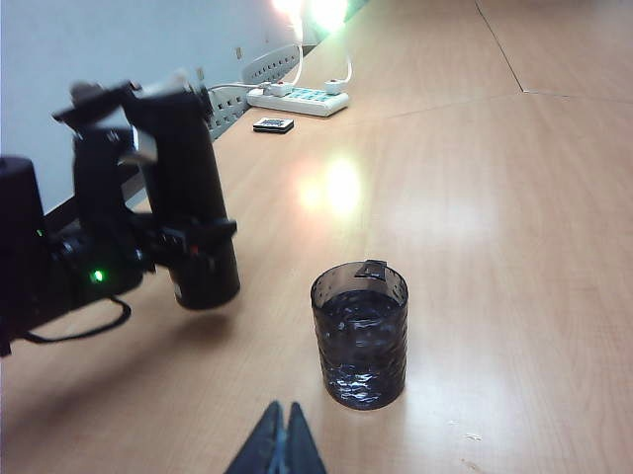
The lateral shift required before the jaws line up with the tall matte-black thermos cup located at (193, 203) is 112 mm left.
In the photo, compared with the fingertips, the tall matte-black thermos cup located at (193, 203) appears higher.
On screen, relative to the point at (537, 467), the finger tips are higher.
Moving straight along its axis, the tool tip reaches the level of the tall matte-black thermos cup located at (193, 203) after 291 mm.
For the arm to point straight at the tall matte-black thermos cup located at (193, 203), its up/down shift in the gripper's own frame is 103 mm down.
